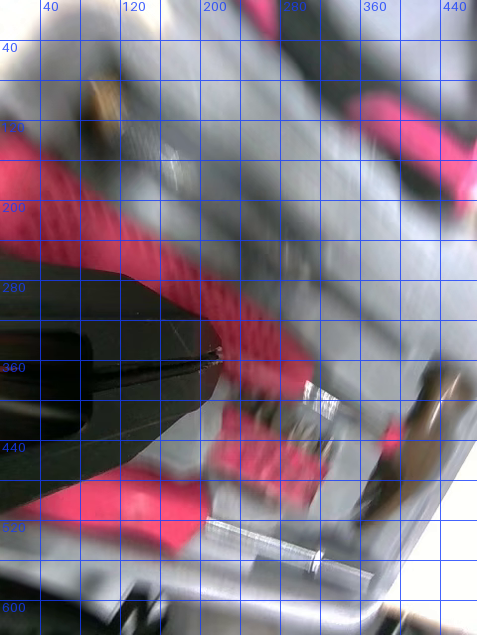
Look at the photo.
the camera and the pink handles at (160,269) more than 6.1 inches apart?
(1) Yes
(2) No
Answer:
2
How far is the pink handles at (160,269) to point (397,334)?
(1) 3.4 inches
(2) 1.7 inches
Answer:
1
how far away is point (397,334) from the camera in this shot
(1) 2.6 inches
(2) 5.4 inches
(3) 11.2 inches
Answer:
2
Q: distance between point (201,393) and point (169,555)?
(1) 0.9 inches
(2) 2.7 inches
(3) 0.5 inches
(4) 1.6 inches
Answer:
2
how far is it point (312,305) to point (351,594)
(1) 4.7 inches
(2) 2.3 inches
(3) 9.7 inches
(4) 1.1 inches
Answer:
1
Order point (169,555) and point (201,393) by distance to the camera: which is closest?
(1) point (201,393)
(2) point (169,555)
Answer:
1
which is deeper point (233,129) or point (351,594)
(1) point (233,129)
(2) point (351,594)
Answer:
2
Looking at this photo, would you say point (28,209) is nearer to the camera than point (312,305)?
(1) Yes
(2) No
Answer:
1
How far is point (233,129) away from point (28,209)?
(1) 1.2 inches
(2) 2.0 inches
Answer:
2
